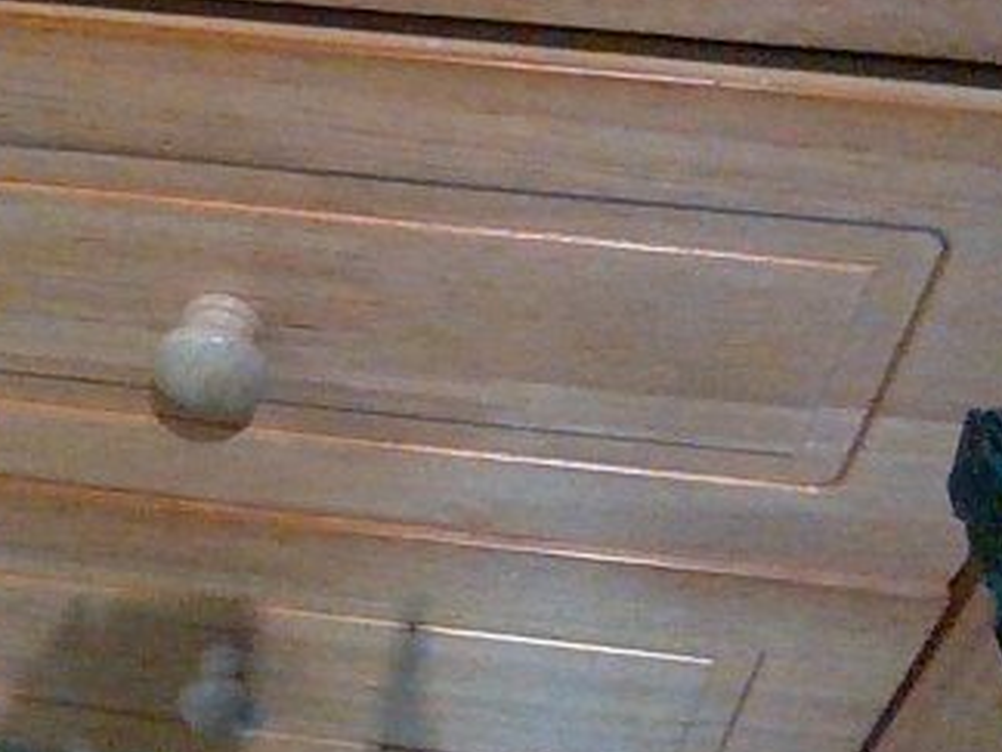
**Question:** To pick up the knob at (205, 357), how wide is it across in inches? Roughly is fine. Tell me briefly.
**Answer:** About 1 inch.

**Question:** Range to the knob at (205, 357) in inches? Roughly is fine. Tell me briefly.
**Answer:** About 11 inches.

